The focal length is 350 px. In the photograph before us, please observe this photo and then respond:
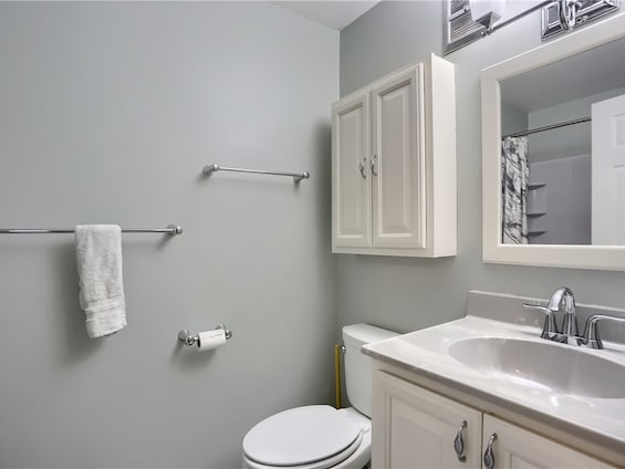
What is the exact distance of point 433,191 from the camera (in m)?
1.30

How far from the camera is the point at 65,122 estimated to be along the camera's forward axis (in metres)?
1.30

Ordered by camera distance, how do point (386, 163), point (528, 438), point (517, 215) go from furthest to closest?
point (386, 163)
point (517, 215)
point (528, 438)

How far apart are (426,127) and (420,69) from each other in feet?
0.74

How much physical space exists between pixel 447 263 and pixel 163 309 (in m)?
1.19

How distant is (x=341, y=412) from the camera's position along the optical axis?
1524mm

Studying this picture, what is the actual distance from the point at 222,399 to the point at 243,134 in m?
1.25

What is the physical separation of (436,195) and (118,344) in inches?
53.7

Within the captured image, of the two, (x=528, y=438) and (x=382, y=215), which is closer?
(x=528, y=438)

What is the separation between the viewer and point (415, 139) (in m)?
1.33

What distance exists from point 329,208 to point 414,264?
61 cm

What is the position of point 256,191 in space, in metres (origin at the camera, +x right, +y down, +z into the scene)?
(-0.27, -0.21, 1.70)

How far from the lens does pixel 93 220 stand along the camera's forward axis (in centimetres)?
134

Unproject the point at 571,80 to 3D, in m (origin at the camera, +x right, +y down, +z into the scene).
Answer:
(0.80, -0.48, 1.06)

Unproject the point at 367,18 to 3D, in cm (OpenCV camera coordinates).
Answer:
(29, -111, 178)

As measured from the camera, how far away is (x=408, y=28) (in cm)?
156

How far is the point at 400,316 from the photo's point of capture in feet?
5.22

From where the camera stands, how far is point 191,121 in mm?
1540

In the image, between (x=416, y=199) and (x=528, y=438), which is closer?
(x=528, y=438)

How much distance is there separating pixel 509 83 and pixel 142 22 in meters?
1.44

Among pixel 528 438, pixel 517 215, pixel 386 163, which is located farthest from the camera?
pixel 386 163

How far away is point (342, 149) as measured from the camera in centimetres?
168

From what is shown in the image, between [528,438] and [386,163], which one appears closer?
[528,438]
